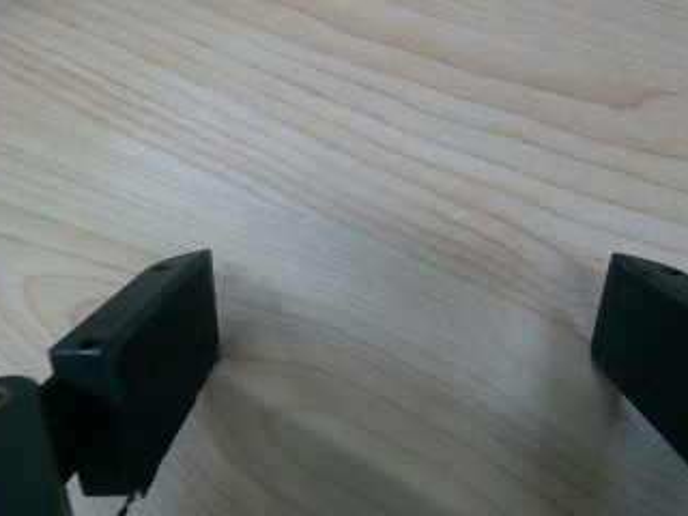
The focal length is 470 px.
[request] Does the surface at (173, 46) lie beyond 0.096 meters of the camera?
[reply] yep
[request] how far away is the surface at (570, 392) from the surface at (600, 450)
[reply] around 0.012 meters
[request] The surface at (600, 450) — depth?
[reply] around 0.090 meters
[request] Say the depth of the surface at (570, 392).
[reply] around 0.095 meters
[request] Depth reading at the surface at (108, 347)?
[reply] around 0.061 meters
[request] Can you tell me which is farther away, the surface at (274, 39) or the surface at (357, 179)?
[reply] the surface at (274, 39)
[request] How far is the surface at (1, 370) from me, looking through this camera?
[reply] around 0.102 meters
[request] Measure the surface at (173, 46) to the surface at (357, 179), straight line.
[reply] around 0.078 meters
